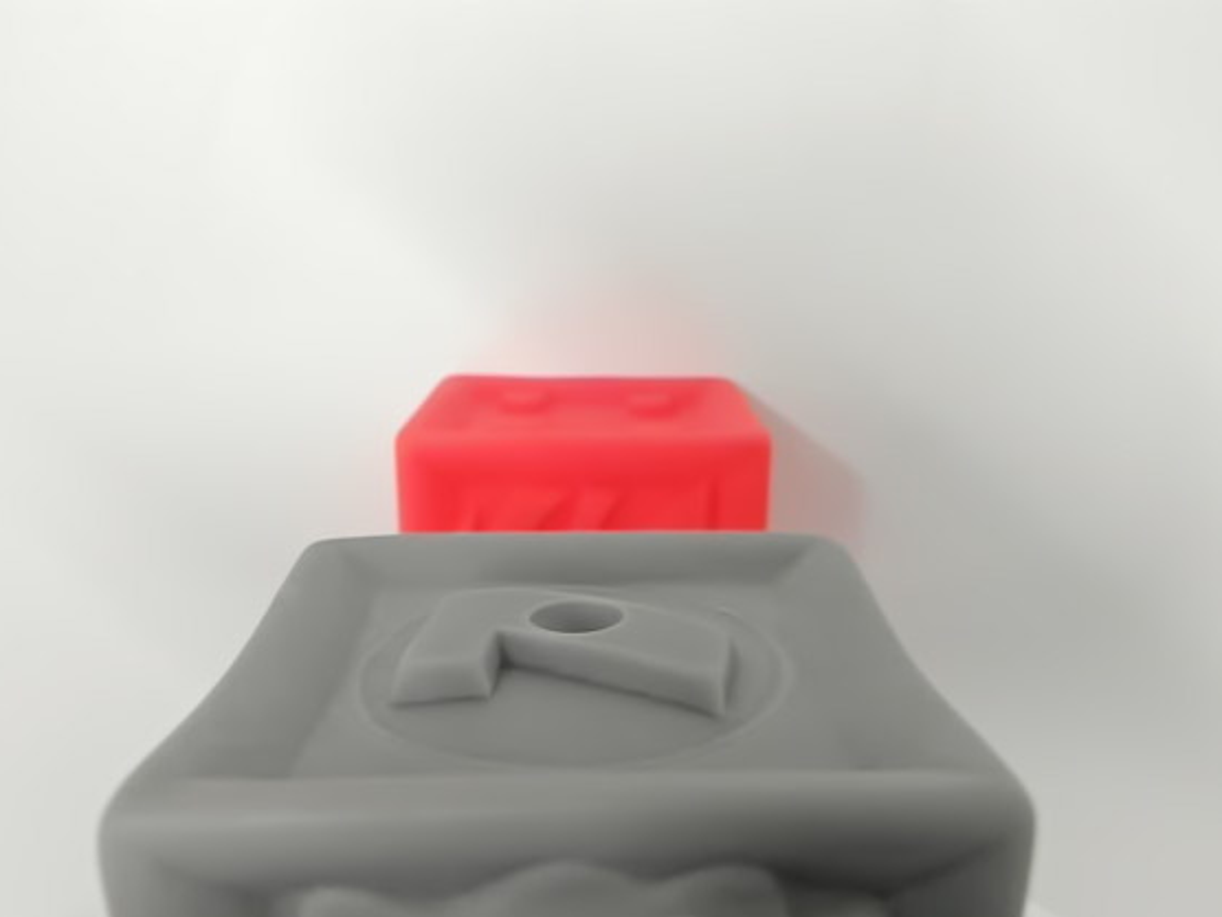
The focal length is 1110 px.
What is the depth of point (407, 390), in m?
0.208
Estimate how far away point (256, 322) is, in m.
0.205
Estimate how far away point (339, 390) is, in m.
0.208
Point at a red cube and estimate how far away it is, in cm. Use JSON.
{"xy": [500, 451], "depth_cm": 16.0}
